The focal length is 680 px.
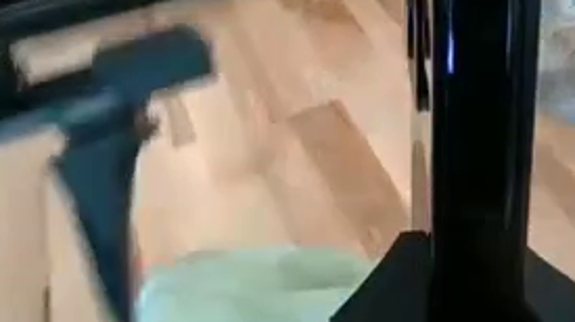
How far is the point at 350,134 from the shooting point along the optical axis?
41.2cm

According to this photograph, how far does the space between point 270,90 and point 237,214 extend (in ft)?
0.37

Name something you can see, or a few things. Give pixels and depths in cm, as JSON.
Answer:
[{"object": "black phone", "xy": [469, 44], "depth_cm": 6.5}]

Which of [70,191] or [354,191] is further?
[354,191]

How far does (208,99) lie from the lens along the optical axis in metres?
0.47

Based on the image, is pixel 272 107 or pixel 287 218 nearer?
pixel 287 218

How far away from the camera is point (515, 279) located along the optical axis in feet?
0.24

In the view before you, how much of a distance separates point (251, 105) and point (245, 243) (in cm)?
12.1

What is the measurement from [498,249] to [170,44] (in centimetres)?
17.5

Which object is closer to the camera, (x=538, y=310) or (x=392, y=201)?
(x=538, y=310)

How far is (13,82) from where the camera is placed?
0.24m

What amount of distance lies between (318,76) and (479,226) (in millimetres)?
396

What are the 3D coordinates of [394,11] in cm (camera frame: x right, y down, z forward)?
(8.3, -11.5, 51.0)

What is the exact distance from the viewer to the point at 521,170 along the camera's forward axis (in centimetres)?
7.0

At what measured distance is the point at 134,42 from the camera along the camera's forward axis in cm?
23.2

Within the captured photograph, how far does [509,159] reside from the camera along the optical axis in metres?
0.07

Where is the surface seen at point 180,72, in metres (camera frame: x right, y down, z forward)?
(-0.034, -0.030, 0.231)

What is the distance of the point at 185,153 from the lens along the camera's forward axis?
428 mm
